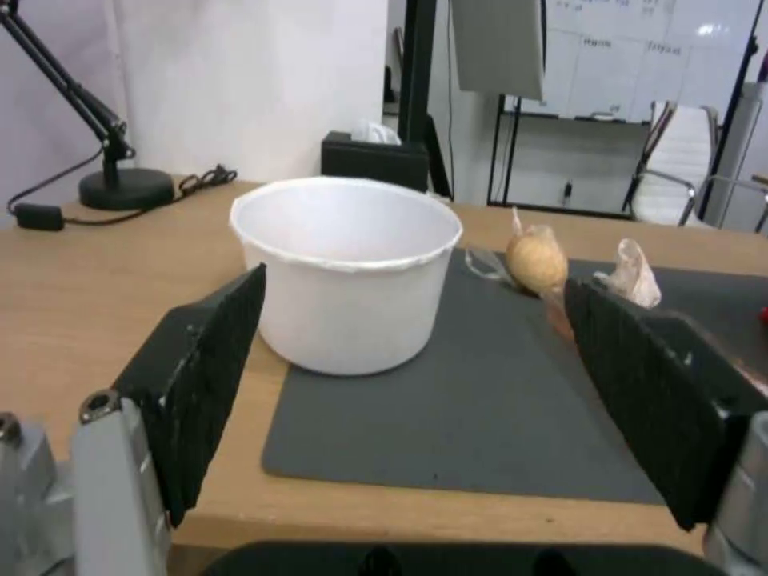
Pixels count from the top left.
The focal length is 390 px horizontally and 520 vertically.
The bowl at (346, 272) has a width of 7.0 inches.
